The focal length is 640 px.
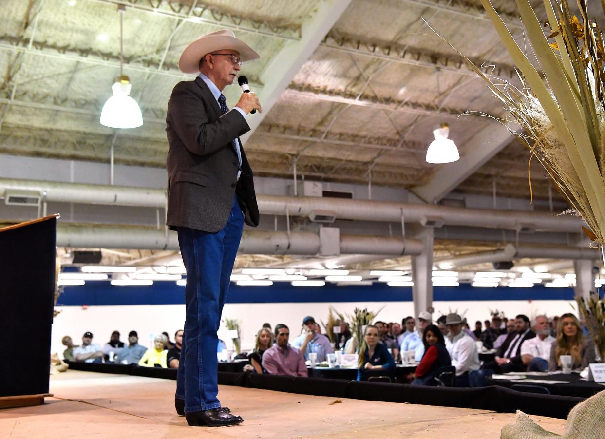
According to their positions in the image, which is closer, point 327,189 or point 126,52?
point 126,52

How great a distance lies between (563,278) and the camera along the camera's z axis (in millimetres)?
22656

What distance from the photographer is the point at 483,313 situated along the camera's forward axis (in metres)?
23.4

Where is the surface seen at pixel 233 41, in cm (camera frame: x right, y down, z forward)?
(-22, -57, 206)

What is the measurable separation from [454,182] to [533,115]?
10.5 m

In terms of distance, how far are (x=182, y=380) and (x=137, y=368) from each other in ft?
9.85

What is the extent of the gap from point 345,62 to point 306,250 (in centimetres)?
343

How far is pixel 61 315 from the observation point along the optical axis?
1775cm

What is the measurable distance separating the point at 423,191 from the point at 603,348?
312 inches

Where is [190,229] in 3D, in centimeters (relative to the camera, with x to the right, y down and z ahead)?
(-34, 3, 192)

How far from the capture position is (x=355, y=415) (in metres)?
1.88

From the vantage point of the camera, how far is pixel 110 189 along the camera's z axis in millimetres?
8812

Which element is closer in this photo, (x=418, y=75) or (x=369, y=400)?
(x=369, y=400)

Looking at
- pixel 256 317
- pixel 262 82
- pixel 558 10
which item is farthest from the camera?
pixel 256 317

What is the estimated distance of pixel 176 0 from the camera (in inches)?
279

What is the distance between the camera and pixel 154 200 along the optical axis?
907cm

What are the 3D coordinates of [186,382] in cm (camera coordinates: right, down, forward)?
(-33, 47, 183)

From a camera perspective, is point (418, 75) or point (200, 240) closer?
point (200, 240)

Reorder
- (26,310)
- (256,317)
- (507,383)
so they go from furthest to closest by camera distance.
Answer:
1. (256,317)
2. (507,383)
3. (26,310)

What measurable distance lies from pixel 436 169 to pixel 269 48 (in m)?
4.88

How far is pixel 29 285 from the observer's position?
8.11 feet

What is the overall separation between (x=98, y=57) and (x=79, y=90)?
3.26ft

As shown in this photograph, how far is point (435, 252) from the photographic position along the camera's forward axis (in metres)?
18.8
